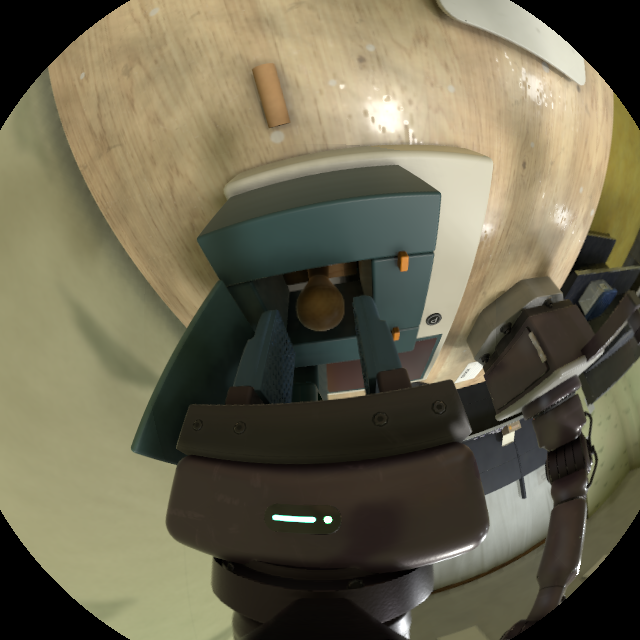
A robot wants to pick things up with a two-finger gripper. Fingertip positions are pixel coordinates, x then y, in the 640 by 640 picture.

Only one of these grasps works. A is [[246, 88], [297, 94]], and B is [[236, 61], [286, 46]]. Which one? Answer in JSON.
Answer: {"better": "A", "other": "misses"}

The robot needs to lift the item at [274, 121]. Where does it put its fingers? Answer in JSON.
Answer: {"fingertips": [[248, 103], [297, 90]]}

